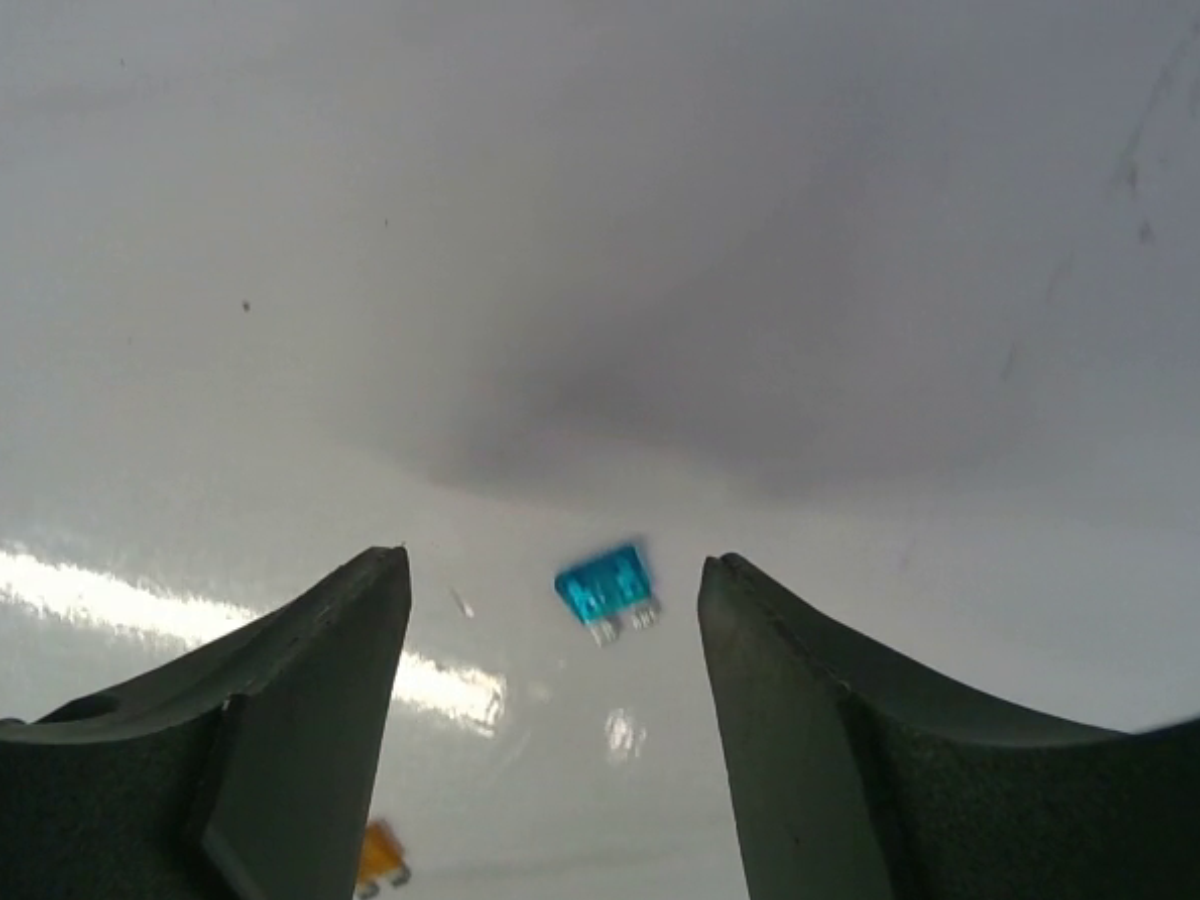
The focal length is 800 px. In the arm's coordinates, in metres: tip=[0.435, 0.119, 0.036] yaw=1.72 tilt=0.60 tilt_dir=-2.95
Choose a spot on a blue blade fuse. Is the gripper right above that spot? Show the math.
Blue blade fuse: at (606, 588)
Where the gripper would land: (546, 524)
Gap right in the picture ≈ 0.013 m
Gap up in the picture ≈ -0.014 m
Picture right, in the arm's axes = (cos(yaw), sin(yaw)) = (cos(1.72), sin(1.72)) = (-0.149, 0.989)
Picture up, in the arm's axes = (-sin(yaw), cos(yaw)) = (-0.989, -0.149)
Move = gap right × picture right + gap up × picture up = 0.013 × (-0.149, 0.989) + (-0.014) × (-0.989, -0.149) = (0.012, 0.015) m
Target = tip + move = (0.435, 0.119) + (0.012, 0.015) = (0.447, 0.134) m
Distance to move = √(0.012² + 0.015²) = 0.019 m
Lined up (within 0.02 m)? 0.019 < 0.02, so yes
